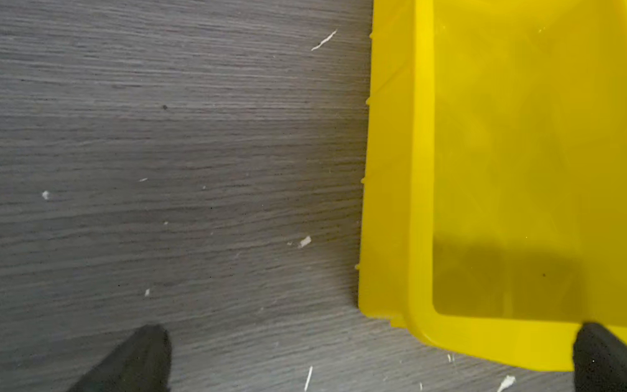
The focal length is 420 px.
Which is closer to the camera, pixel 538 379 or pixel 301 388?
pixel 301 388

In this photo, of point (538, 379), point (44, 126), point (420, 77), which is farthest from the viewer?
point (538, 379)

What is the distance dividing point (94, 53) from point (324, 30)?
0.13m

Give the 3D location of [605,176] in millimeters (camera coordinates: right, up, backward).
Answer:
(186, 11, -249)

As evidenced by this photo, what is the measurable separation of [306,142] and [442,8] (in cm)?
14.6

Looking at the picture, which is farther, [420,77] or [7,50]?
[7,50]

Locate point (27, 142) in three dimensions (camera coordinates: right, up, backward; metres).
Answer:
(-0.124, 0.024, -0.194)

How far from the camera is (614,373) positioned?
0.264 feet

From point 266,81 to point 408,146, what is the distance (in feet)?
0.33

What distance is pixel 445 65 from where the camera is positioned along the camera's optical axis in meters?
0.27

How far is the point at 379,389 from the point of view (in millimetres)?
219

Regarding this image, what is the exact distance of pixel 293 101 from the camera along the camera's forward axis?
23.8 cm

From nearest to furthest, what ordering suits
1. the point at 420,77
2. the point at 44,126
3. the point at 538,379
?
the point at 420,77 < the point at 44,126 < the point at 538,379

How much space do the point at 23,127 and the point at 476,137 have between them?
9.70 inches

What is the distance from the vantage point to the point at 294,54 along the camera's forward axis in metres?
0.24

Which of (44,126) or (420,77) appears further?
(44,126)

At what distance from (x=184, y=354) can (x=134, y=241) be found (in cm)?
5.0

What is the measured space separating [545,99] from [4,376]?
33.5cm

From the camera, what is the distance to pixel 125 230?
7.85 inches

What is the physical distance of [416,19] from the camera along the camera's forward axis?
7.27 inches

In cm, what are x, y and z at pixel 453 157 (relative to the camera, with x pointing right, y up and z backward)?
(8.9, 2.4, -25.6)

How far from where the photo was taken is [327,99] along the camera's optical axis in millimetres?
245

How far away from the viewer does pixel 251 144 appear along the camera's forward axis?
0.738 ft
